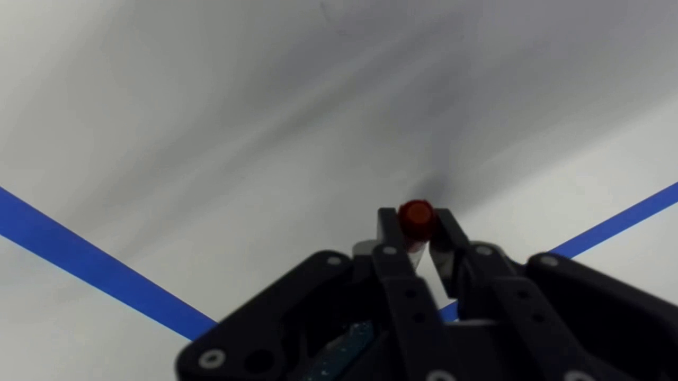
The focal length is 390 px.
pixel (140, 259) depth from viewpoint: 223 millimetres
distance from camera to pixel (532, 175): 251 millimetres
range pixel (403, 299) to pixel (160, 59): 138 millimetres
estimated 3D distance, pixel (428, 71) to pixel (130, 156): 150 millimetres
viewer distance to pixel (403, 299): 95 millimetres
